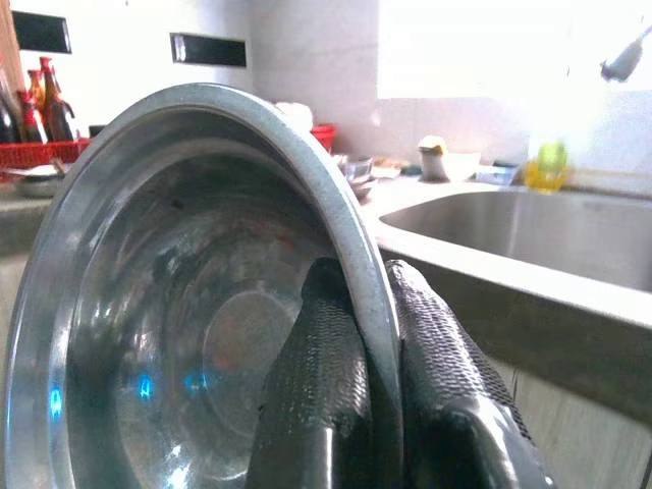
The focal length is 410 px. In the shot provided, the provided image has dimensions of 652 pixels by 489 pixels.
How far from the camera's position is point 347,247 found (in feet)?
0.232

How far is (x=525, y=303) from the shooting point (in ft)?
1.239

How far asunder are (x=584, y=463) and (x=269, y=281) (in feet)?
1.351

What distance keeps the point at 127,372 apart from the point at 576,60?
3.326ft

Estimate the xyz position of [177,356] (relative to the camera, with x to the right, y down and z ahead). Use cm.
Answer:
(-5.4, 4.3, 15.0)

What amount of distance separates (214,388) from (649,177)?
870 millimetres

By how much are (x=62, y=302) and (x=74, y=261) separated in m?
0.015

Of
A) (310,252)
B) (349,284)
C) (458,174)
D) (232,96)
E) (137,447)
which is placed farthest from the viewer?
(458,174)

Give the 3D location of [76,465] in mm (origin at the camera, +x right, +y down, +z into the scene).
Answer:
(-85, 77, 140)

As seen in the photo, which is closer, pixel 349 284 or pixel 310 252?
pixel 349 284

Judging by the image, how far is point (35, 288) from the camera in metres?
0.141

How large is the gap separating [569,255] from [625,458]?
0.505 m

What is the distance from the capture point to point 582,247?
0.771m

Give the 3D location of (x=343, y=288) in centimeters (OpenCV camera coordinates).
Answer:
(0.3, 0.9, 7.6)

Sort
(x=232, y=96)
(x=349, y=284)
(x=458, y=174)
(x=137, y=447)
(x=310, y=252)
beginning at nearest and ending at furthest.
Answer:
1. (x=349, y=284)
2. (x=232, y=96)
3. (x=310, y=252)
4. (x=137, y=447)
5. (x=458, y=174)

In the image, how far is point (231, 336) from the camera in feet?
0.469

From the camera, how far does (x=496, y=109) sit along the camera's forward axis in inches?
35.82

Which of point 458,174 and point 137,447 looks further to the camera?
point 458,174

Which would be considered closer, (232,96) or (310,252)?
(232,96)

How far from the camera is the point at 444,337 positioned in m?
0.065

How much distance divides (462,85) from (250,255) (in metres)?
1.018

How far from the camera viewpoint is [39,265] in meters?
0.140

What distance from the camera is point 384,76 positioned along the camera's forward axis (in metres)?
1.126
